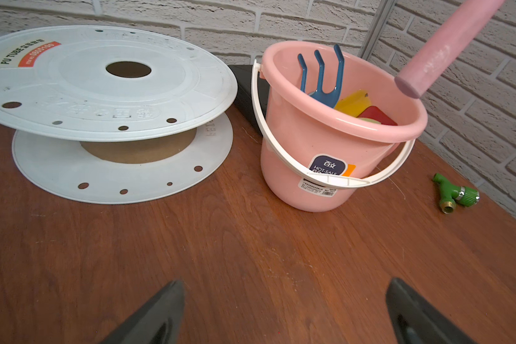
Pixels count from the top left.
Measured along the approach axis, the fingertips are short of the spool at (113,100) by 19 centimeters.
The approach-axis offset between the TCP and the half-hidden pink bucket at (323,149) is 15 centimeters.
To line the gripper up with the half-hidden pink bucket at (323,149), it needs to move 4 centimeters right.
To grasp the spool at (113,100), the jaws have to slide left.
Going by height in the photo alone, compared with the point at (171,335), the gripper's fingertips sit higher.
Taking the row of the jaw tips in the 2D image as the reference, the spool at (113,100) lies above it.
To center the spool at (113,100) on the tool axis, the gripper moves 20 centimeters left and 4 centimeters up.
